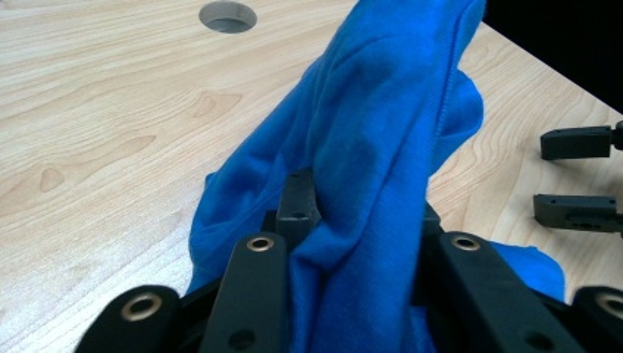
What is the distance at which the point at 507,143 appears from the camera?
0.25 meters

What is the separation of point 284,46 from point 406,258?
24.5cm

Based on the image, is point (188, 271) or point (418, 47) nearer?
point (418, 47)

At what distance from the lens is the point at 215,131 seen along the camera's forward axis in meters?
0.21

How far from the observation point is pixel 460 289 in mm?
61

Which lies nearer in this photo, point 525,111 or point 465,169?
point 465,169

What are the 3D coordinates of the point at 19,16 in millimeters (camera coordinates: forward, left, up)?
(237, 218, 119)

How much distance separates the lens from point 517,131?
0.26m

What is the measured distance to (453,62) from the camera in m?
0.08

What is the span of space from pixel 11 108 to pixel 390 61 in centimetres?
23.5

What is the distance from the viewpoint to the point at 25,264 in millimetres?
150

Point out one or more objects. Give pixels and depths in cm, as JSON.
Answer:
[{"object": "blue cloth", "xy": [382, 147], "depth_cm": 7.5}]

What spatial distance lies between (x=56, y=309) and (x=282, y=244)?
13.6 centimetres

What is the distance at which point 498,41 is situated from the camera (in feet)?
1.11

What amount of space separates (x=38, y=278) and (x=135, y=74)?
144 mm

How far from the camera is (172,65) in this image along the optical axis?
0.24 meters

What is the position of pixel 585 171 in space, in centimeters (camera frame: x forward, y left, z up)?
(25.1, -21.7, 0.4)

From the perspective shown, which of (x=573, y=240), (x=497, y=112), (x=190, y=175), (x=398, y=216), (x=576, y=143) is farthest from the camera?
(x=497, y=112)
